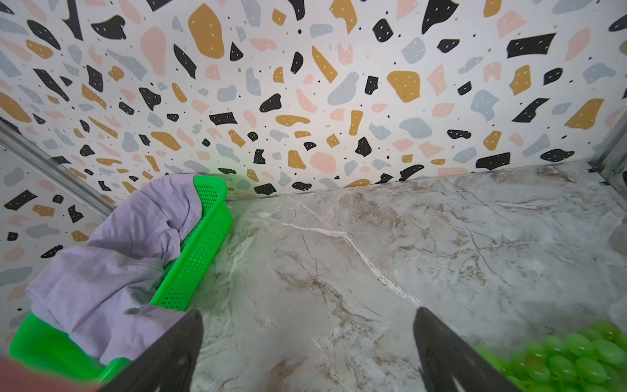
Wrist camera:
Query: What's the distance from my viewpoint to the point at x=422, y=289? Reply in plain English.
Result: It's 326 mm away.
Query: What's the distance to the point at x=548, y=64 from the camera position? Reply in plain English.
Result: Depth: 313 mm.
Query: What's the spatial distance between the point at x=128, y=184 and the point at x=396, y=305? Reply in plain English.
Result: That's roughly 717 mm.
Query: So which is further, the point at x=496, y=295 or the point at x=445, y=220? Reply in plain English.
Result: It would be the point at x=445, y=220.
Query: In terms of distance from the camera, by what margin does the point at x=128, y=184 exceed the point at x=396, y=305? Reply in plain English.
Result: Estimated 291 mm.
